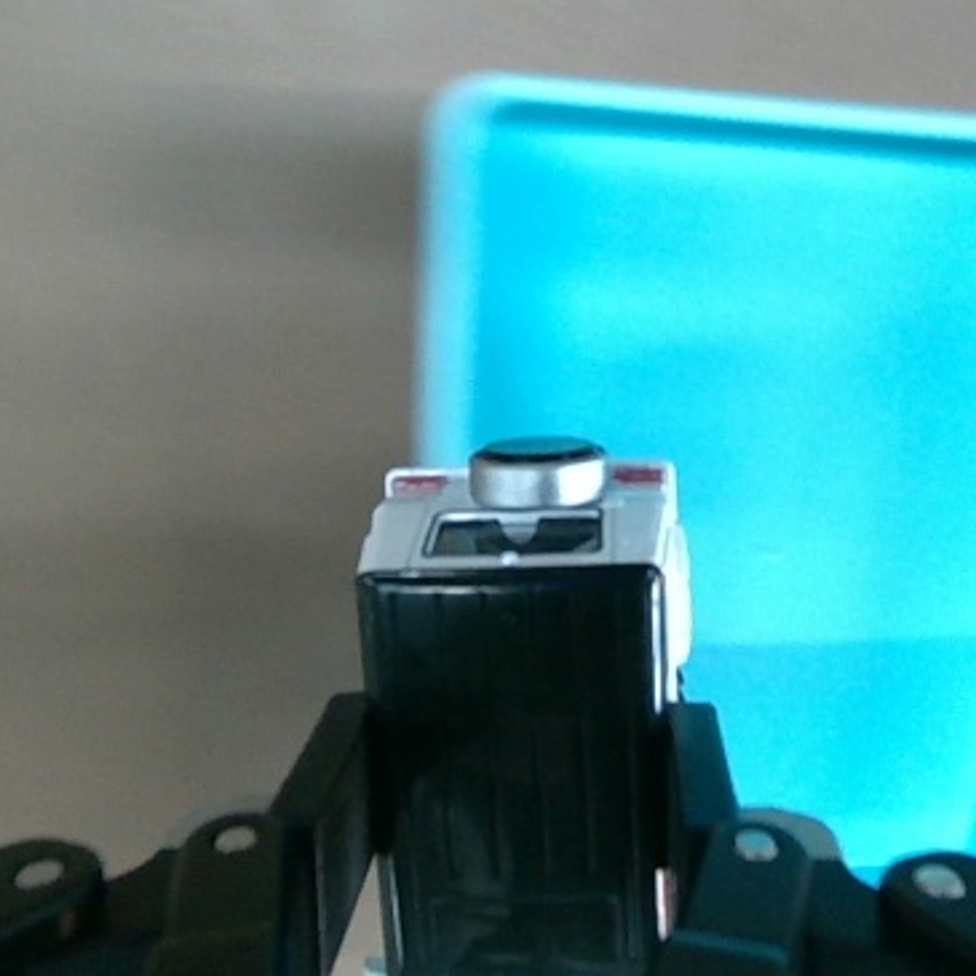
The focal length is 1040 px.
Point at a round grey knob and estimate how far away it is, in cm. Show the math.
Position in the image: (522, 471)
Opposite edges: (469, 474), (605, 474)
Size in pixels = 605 - 469 = 136 px
True size ≈ 2.2 cm
Depth = focal length * true size / size in pixels = 1040 * 2.2 / 136 = 16.8 cm
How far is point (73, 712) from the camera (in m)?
0.36
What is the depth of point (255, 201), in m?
0.32
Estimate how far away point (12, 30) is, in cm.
29.5
